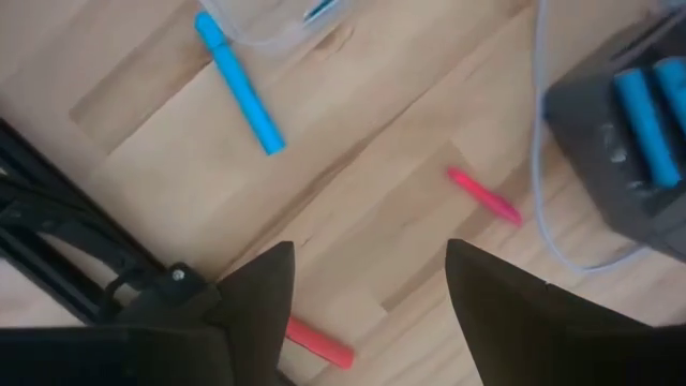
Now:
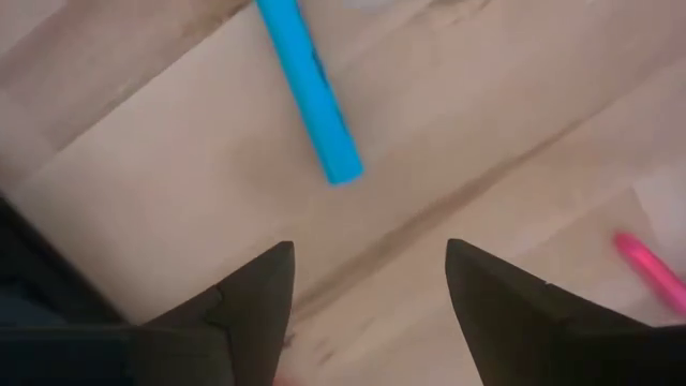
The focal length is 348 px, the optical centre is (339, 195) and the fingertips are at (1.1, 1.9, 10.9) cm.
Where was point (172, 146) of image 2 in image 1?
[174, 145]
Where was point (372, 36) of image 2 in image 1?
[282, 70]
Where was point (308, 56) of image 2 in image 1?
[245, 85]
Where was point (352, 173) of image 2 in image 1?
[278, 146]
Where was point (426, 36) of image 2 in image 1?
[313, 67]
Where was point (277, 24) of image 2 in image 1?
[226, 71]
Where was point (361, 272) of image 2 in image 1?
[298, 207]
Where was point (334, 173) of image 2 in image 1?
[269, 148]
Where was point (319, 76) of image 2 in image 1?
[252, 95]
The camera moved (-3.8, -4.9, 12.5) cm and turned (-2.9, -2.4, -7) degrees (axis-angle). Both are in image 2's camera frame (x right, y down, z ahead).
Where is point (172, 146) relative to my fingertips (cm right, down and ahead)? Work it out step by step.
Same point in image 1: (174, 145)
Lens distortion: small
Without the rotation = (174, 145) rotated by (2.9, 2.4, 7) degrees = (198, 109)
Disparity in y = 109 - 146 = -37 px
Pixels from centre = 109 - 195 = -86 px
Depth = (focal length × move down - pixels from centre × move ahead) / disparity = (348 × (-4.9) - (-86) × 12.5) / (-37) = (-1705.2 - (-1075)) / (-37) = -630.2 / (-37) = 17.0 cm
Right of the camera = (x - centre x) × depth / focal length = (172 - 339) × 17.0 / 348 = -8.2 cm
Down from the camera = (y - centre y) × depth / focal length = (146 - 195) × 17.0 / 348 = -2.4 cm
Offset = (right, down, depth) - fingertips = (-8.2, -2.4, 17.0) - (1.1, 1.9, 10.9) = (-9.3, -4.3, 6.1) cm
Between the fingers? no
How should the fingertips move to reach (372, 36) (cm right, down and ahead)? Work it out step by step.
Same point in image 1: (282, 70)
Lens distortion: small
Without the rotation = (282, 70) rotated by (2.9, 2.4, 7) degrees = (313, 45)
Disparity in x = 313 - 372 = -59 px
Pixels from centre = 313 - 339 = -26 px
Depth = (focal length × move right - pixels from centre × move ahead) / disparity = (348 × (-3.8) - (-26) × 12.5) / (-59) = (-1322.4 - (-325)) / (-59) = -997.4 / (-59) = 16.9 cm
Right of the camera = (x - centre x) × depth / focal length = (372 - 339) × 16.9 / 348 = 1.6 cm
Down from the camera = (y - centre y) × depth / focal length = (36 - 195) × 16.9 / 348 = -7.7 cm
Offset = (right, down, depth) - fingertips = (1.6, -7.7, 16.9) - (1.1, 1.9, 10.9) = (0.5, -9.6, 6.0) cm
Between the fingers? no
